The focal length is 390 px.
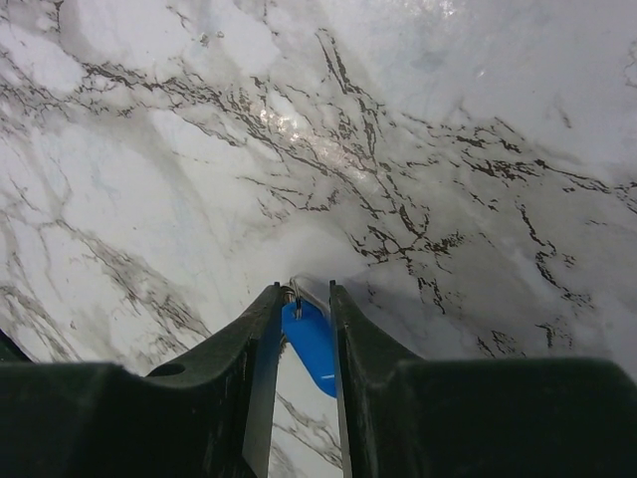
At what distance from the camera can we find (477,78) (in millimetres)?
104

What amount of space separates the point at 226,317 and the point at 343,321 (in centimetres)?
10.2

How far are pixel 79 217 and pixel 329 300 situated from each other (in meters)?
0.170

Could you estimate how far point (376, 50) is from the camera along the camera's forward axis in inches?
4.48

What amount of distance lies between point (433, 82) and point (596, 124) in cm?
4.2

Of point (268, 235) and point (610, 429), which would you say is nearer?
point (610, 429)

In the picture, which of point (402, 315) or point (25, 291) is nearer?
point (402, 315)

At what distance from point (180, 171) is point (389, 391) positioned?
0.155 metres

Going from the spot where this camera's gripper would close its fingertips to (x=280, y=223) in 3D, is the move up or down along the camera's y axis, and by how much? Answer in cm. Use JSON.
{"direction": "up", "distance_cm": 2.7}

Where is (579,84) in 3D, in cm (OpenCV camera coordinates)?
(6.3, -3.8, 9.3)

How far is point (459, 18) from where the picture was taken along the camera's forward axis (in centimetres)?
10.1

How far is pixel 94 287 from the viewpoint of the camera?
25.0 centimetres

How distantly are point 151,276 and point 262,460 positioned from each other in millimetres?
140

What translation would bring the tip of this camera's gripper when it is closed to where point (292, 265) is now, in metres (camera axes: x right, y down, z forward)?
(-0.006, -0.010, 0.010)

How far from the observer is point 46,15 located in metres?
0.180

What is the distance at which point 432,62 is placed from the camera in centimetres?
10.8

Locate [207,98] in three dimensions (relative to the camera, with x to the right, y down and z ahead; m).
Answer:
(-0.044, -0.055, 0.151)

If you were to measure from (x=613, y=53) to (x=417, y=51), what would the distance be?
4.6 centimetres

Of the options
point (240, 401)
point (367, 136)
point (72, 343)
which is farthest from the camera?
point (72, 343)

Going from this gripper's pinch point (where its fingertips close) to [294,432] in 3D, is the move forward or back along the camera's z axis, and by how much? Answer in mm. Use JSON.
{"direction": "forward", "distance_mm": 49}

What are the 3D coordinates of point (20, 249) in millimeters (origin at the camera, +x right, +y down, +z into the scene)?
(-223, 6, 286)

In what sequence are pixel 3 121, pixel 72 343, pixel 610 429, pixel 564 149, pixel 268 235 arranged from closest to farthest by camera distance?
pixel 610 429 → pixel 564 149 → pixel 268 235 → pixel 3 121 → pixel 72 343

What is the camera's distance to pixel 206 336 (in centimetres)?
20.6

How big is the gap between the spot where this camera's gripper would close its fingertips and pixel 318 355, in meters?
0.032

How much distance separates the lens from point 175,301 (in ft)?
0.685

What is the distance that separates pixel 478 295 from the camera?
0.125 meters

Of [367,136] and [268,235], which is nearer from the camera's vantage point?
[367,136]
